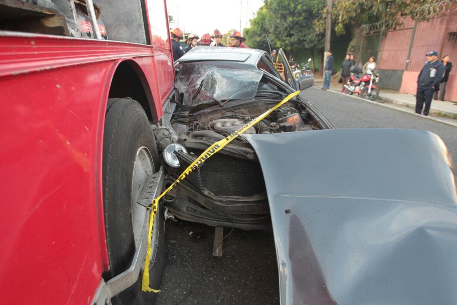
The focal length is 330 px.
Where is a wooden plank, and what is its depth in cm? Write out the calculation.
Location: (218, 241)
Endpoints: (216, 256), (219, 226)
Span in pixels = √((219 − 216)² + (256 − 226)²) = 30 px
Real span ≈ 20.8 cm
Depth = focal length × real span ÷ span in pixels = 330 × 20.8 ÷ 30 = 228.8 cm
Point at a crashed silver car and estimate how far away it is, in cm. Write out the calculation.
Location: (218, 116)
Endpoints: (206, 222), (248, 49)
Span in pixels = √((248 − 206)² + (222 − 49)²) = 178 px
Real span ≈ 159.8 cm
Depth = focal length × real span ÷ span in pixels = 330 × 159.8 ÷ 178 = 296.3 cm
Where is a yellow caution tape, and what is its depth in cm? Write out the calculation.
Location: (189, 171)
Endpoints: (141, 288), (299, 90)
Span in pixels = √((299 − 141)² + (288 − 90)²) = 253 px
Real span ≈ 153.7 cm
Depth = focal length × real span ÷ span in pixels = 330 × 153.7 ÷ 253 = 200.5 cm
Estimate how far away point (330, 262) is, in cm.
138.3
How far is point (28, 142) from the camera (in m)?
1.017
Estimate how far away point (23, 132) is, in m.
1.007
